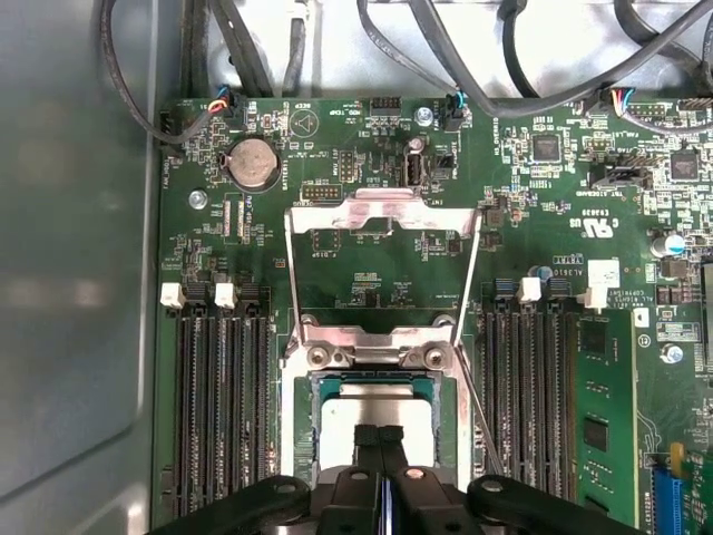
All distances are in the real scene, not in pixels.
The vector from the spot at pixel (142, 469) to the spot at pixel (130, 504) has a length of 0.012 m.
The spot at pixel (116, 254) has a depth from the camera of 0.157 m.
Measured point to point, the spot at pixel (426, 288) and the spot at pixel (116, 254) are 0.118 m apart.
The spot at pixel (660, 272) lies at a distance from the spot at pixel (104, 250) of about 0.214 m.
